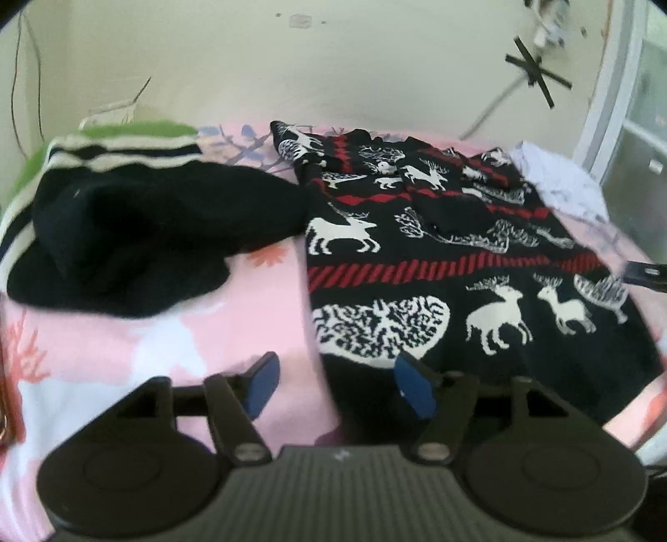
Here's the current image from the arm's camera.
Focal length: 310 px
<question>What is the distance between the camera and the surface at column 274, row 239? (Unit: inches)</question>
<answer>The depth is 9 in.</answer>
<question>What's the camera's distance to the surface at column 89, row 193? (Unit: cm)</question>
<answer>Around 12 cm.</answer>
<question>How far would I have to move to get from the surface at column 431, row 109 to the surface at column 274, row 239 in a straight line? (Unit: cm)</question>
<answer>Somewhere around 48 cm.</answer>
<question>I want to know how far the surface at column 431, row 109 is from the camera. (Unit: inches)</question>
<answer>20 in, roughly.</answer>
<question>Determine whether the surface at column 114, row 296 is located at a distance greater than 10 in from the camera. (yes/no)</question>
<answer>no</answer>
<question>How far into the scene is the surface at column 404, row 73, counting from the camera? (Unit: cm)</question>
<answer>It's roughly 46 cm from the lens.</answer>
